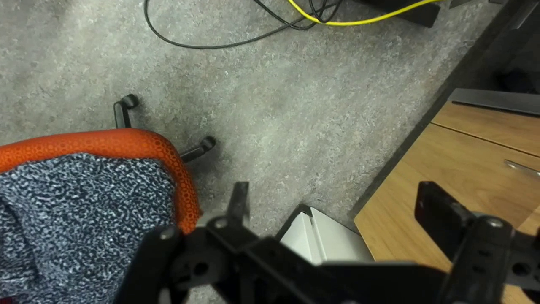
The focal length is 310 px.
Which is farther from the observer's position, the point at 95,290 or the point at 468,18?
the point at 468,18

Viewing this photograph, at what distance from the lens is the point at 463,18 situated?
1.14 m

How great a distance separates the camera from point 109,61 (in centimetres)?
120.8

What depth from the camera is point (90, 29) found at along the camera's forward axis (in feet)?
3.88

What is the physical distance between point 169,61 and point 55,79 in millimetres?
465

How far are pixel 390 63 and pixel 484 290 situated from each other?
1.24m

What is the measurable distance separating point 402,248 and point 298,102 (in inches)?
25.55

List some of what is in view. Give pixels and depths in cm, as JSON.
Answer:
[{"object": "wood cabinet", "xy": [476, 177], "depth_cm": 77.2}]

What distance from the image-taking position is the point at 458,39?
1157 mm

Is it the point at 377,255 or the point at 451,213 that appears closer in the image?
the point at 451,213

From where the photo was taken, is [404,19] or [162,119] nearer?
[404,19]

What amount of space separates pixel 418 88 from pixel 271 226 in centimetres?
82.1

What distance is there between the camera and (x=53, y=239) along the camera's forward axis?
687 mm

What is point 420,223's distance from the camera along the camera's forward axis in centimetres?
15.5

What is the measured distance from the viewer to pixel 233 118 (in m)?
1.25

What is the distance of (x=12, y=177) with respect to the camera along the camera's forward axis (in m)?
0.70

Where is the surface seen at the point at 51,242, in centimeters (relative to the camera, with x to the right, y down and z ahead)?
(-48.8, 20.0, 68.6)

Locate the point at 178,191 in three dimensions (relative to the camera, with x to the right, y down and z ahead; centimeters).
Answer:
(-23.6, 10.0, 78.9)
